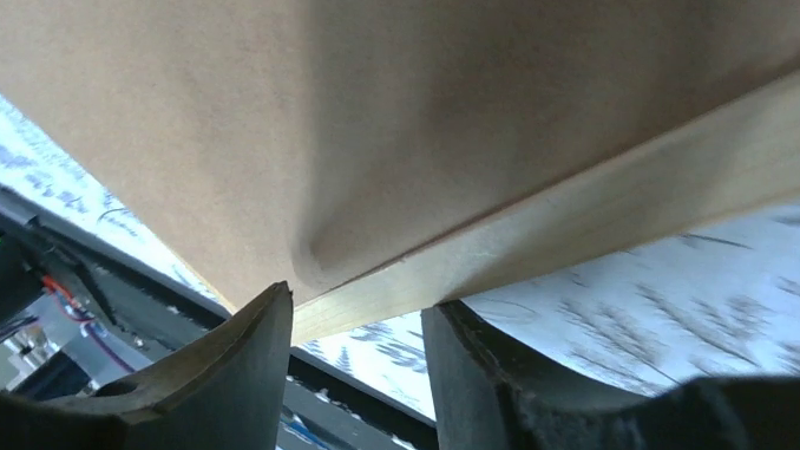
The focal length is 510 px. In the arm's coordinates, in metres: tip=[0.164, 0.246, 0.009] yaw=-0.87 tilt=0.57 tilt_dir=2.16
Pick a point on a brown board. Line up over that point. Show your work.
Brown board: pixel (319, 95)
Spot straight below the gripper: (365, 282)
Gap right in the image ≈ -0.010 m
Gap up in the image ≈ 0.061 m
Image right, in the arm's axes = (cos(yaw), sin(yaw)) = (cos(-0.87), sin(-0.87)) = (0.645, -0.764)
Image up, in the arm's axes = (-sin(yaw), cos(yaw)) = (0.764, 0.645)
Move = gap right * image right + gap up * image up = -0.010 * (0.645, -0.764) + 0.061 * (0.764, 0.645) = (0.040, 0.047) m
New position = tip + move = (0.164, 0.246) + (0.040, 0.047) = (0.204, 0.293) m
Length of the move = sqrt(0.040^2 + 0.047^2) = 0.062 m
Already lined up (within 0.02 m)? 0.062 >= 0.02, so no
